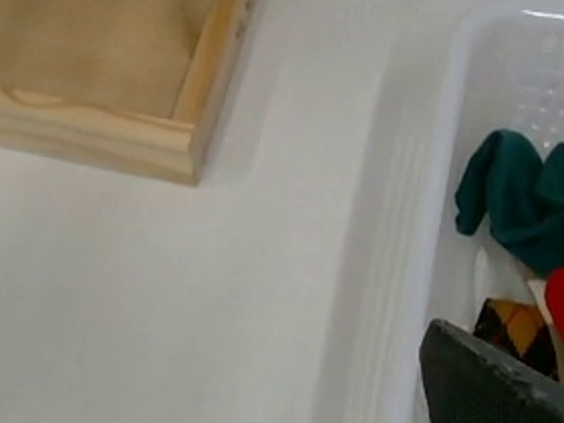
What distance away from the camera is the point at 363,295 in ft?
1.55

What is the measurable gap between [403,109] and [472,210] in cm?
11.5

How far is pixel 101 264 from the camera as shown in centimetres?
47.8

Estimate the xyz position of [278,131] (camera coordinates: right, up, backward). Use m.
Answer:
(-0.003, 0.052, -0.521)

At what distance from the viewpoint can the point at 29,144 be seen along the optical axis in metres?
0.50

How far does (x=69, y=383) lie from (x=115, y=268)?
0.245ft

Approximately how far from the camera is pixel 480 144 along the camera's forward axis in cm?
45.7

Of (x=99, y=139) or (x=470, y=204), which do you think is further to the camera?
(x=99, y=139)

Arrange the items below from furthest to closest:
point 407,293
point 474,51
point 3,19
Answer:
point 3,19
point 474,51
point 407,293

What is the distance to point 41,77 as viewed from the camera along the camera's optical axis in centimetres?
53.2

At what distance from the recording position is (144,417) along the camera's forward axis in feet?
1.44

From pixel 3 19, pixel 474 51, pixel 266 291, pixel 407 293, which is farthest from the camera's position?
pixel 3 19

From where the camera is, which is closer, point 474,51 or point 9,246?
point 474,51

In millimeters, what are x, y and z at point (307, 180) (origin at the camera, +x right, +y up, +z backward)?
(15, 20, -506)

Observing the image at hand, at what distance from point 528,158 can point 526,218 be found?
0.116 ft

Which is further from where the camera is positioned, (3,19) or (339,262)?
(3,19)

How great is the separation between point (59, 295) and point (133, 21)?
20.6cm

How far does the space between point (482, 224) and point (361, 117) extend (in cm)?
10.8

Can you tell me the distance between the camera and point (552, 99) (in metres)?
0.47

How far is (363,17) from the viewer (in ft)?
1.84

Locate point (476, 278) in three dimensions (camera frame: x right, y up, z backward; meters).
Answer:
(0.109, -0.039, -0.463)

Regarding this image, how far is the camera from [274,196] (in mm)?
500

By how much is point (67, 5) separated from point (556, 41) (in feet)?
1.08
